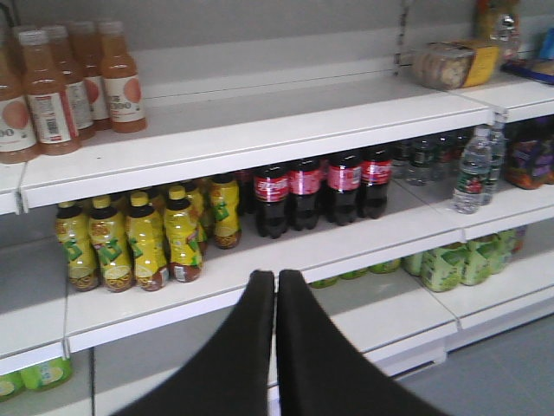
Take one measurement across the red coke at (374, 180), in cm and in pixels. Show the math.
Physical size ≈ 6.8 cm
Edge pixels: (361, 179), (388, 182)
Apparent size = √((388 - 361)² + (182 - 179)²) = 27 px
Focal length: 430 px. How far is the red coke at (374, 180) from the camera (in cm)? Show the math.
Depth = focal length · physical size / apparent size = 430 · 6.8 / 27 = 108.3 cm
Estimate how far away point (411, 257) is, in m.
1.234
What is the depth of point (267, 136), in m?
0.797
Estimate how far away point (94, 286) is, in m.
0.879
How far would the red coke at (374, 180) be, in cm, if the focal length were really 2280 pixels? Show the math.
Depth = focal length · physical size / apparent size = 2280 · 6.8 / 27 = 574.2 cm
